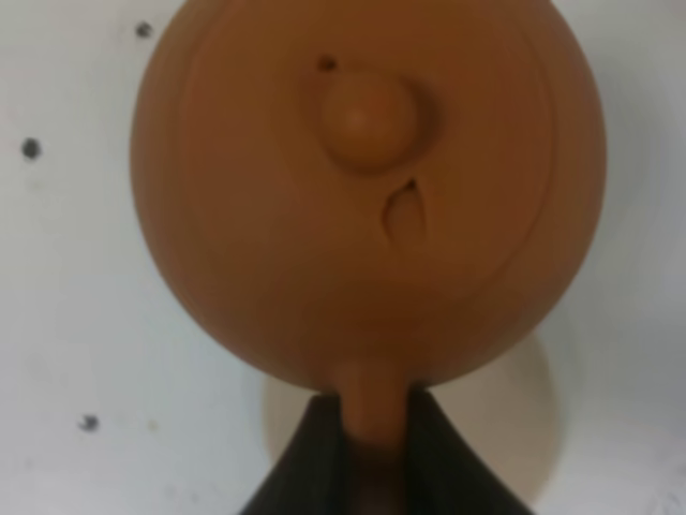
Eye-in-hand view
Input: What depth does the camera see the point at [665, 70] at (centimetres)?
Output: 28.6 cm
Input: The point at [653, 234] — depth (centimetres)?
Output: 26.8 cm
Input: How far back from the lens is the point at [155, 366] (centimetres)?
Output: 26.1 cm
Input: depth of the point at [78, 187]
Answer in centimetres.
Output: 28.2 cm
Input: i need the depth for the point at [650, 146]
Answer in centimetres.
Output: 27.8 cm
